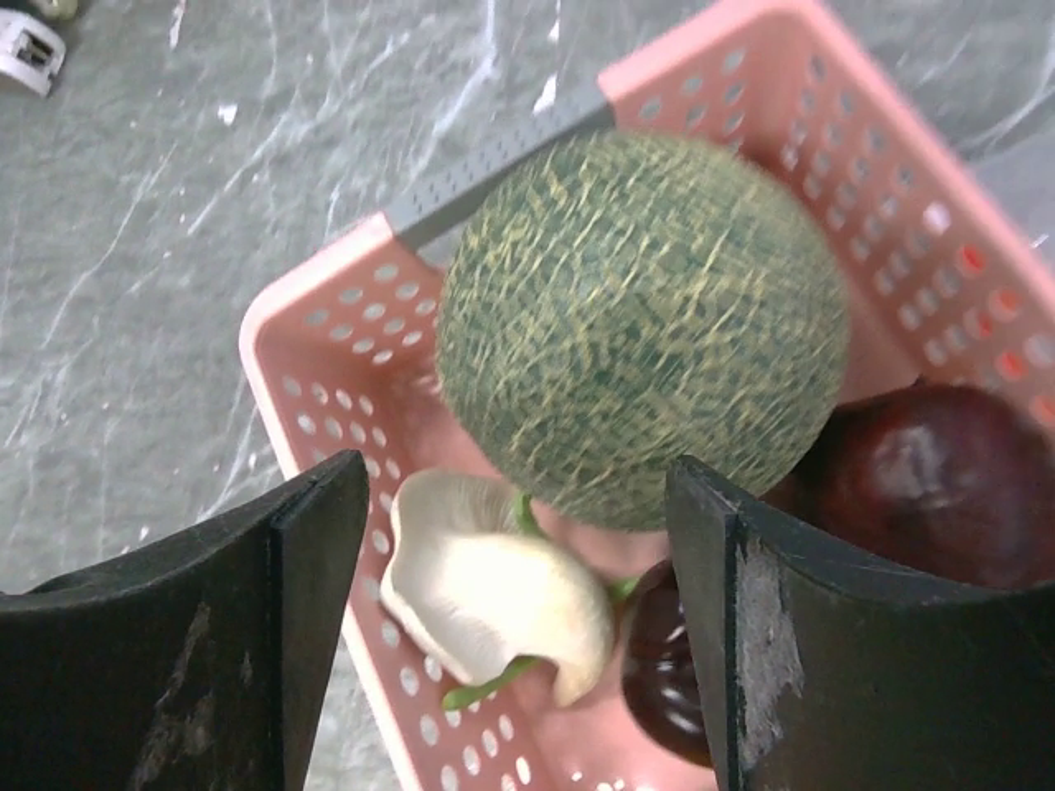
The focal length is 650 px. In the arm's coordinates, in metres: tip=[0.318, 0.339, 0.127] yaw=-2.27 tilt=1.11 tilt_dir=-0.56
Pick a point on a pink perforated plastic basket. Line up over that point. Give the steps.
Pink perforated plastic basket: pixel (767, 78)
Going straight down, the gripper lands at: (549, 471)
Offset right in the picture ≈ 0.065 m
Offset up in the picture ≈ 0.133 m
Picture right, in the arm's axes = (cos(yaw), sin(yaw)) = (cos(-2.27), sin(-2.27)) = (-0.644, -0.765)
Picture up, in the arm's axes = (-sin(yaw), cos(yaw)) = (0.765, -0.644)
Move = offset right × picture right + offset up × picture up = 0.065 × (-0.644, -0.765) + 0.133 × (0.765, -0.644) = (0.060, -0.135) m
Goal = tip + move = (0.318, 0.339) + (0.060, -0.135) = (0.378, 0.204) m
Length of the move = √(0.060² + (-0.135)²) = 0.148 m
Lined up already (within 0.02 m)? 0.148 ≥ 0.02, so no
